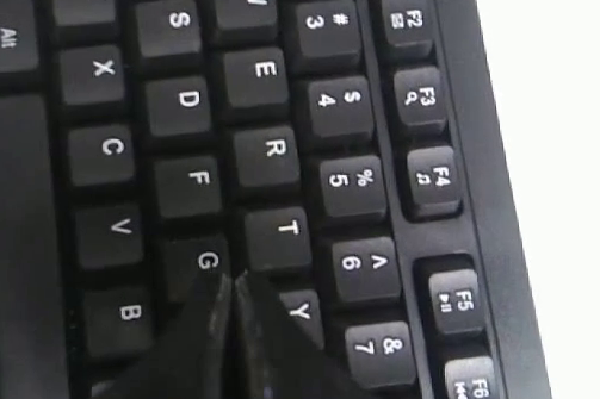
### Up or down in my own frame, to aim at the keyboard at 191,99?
up

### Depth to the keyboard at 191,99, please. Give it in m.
0.138

